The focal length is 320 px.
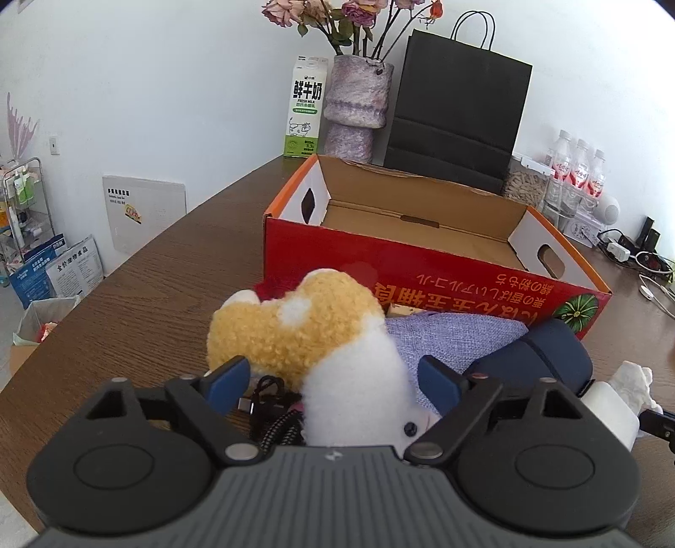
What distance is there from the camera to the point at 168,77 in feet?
2.198

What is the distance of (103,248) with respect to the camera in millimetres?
1095

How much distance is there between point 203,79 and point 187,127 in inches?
5.93

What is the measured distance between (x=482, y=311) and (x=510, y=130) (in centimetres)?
46.6

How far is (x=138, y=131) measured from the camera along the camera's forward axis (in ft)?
2.554

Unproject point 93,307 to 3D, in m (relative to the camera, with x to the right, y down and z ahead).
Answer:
(-0.207, 0.022, 0.212)

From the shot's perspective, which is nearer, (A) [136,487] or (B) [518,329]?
(A) [136,487]

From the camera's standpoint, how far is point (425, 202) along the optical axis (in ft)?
1.407

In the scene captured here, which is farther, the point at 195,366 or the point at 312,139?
the point at 312,139

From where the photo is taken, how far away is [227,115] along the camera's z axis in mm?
717

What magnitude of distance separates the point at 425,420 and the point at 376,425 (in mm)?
23

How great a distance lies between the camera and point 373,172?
1.362 ft

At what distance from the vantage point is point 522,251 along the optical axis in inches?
15.69

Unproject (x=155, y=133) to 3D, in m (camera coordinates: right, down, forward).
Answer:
(-0.553, -0.457, 0.776)

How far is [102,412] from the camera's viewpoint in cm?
6.9

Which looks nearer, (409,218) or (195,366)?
(195,366)

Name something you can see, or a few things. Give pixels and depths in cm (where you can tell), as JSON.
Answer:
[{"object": "purple cloth pouch", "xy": [447, 337], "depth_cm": 21.0}, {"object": "coiled black cable", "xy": [274, 413]}, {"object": "yellow-and-white plush toy", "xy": [321, 337], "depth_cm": 14.3}, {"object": "open red cardboard box", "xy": [422, 270], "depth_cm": 23.4}, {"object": "milk carton", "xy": [306, 114], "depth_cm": 59.8}, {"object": "black paper bag", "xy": [460, 110], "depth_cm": 51.5}]

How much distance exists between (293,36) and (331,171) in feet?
1.517
